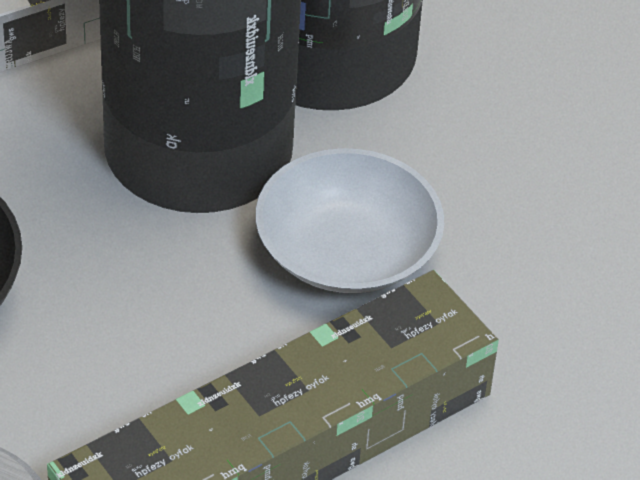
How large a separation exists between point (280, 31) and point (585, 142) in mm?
179

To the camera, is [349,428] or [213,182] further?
[213,182]

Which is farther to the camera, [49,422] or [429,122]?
[429,122]

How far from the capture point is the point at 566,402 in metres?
1.051

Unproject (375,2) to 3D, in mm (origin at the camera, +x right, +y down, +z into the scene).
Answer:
(25, -108, 1115)

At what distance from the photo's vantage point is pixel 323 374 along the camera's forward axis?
1.005 metres

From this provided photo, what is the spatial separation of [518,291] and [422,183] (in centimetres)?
6.5

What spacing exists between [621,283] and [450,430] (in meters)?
0.116

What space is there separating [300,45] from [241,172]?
0.236 feet

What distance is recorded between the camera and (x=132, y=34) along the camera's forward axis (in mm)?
1044

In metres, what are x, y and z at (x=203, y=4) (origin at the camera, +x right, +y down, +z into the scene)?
(-0.048, -0.097, 1.018)

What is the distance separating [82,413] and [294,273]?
11.0 cm

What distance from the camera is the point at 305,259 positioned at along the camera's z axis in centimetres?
109.3

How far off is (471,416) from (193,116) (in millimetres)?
177

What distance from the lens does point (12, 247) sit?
3.478ft

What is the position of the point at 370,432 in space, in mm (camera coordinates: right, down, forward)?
(21, 79, 1010)

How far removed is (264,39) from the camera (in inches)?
41.22

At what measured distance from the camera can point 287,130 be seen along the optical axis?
111.3 cm

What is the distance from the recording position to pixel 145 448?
0.976 metres

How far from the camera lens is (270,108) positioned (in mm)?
1083

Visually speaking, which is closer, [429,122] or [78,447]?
[78,447]
